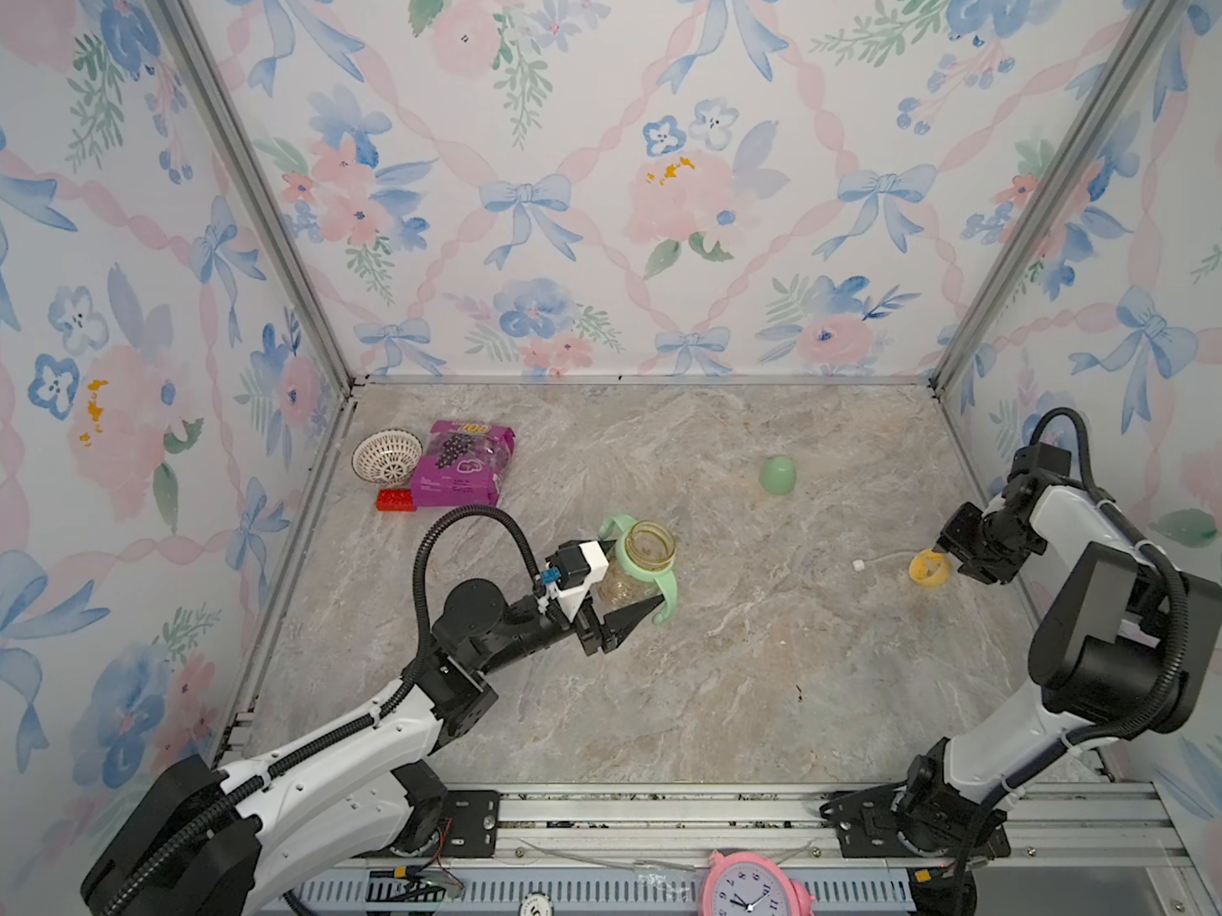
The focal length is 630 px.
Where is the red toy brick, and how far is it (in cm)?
(385, 499), 103.2 cm
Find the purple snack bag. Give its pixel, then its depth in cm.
(462, 463), 101.9 cm
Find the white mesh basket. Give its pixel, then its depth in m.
(386, 457), 1.093 m
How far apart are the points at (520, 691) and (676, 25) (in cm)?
91.0
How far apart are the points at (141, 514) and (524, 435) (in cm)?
58.4
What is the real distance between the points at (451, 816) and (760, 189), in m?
0.980
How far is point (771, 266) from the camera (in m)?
1.079
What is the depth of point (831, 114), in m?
0.891
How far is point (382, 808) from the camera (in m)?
0.610
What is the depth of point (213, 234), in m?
0.872
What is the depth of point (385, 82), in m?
0.851
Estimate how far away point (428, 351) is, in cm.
122.0
